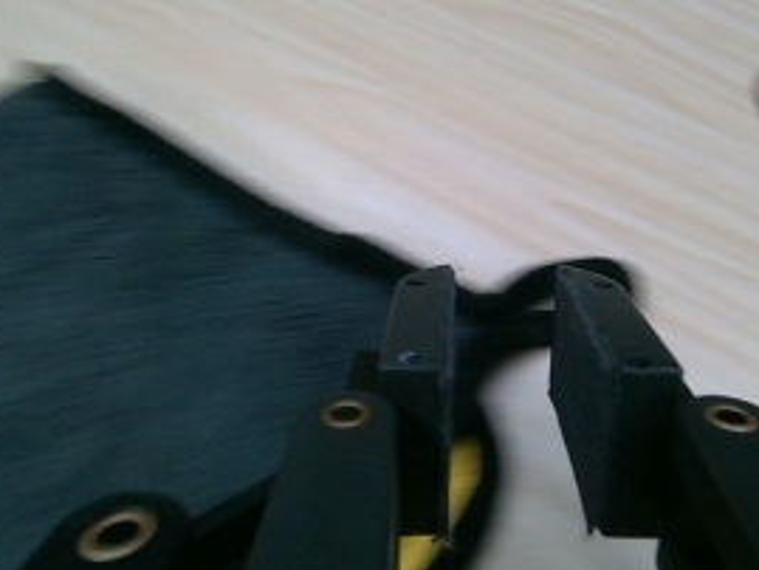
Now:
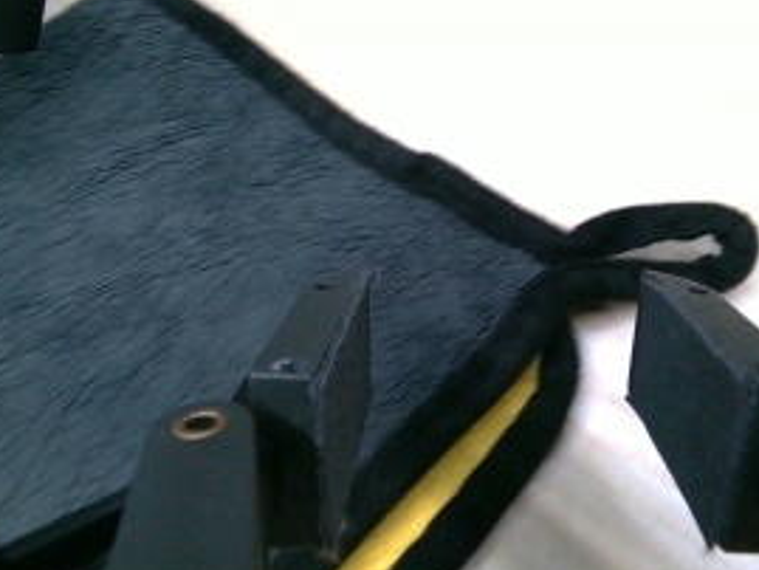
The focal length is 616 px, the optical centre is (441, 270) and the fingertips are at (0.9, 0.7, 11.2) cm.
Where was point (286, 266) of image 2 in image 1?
[231, 351]
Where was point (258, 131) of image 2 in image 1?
[184, 222]
